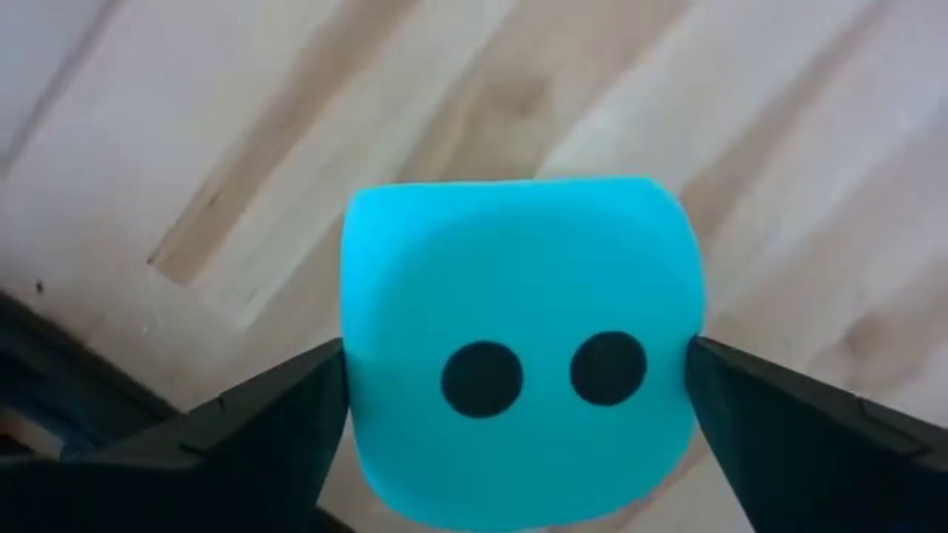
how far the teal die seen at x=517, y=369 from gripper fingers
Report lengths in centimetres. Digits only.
1.2
